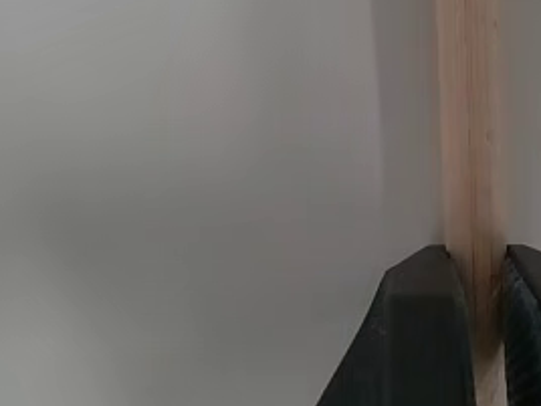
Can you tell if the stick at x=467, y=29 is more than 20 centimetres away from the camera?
Nope
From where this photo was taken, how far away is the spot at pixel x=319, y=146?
10.1 centimetres
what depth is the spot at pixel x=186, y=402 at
10.2 centimetres
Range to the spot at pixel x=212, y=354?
10.2 centimetres
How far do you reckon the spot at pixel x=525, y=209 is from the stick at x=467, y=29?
2.5 centimetres
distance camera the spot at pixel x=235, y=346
10.2 centimetres
